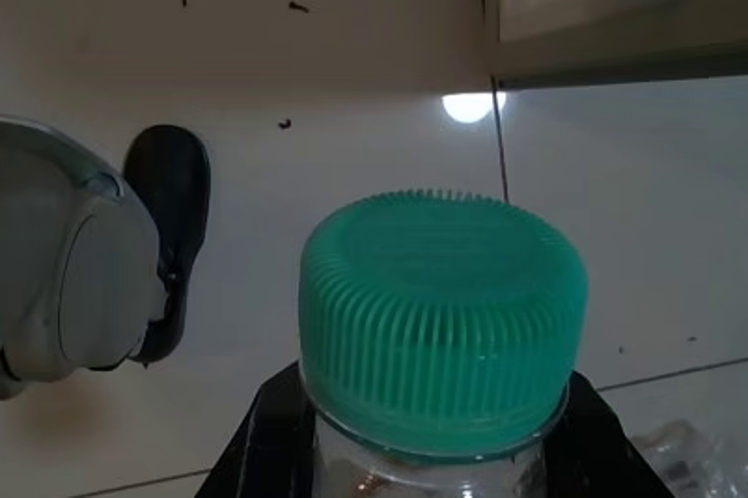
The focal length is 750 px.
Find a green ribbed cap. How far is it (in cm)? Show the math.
Position in the image: (444, 303)
Endpoints: (300, 307), (577, 342)
Span in the image = sqrt((577 - 300)^2 + (342 - 307)^2) = 279 px
Actual span ≈ 2.7 cm
Depth = focal length * actual span / span in the image = 750 * 2.7 / 279 = 7.3 cm
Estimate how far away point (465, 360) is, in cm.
6.6
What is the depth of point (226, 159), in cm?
66.6
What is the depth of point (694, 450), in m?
0.752
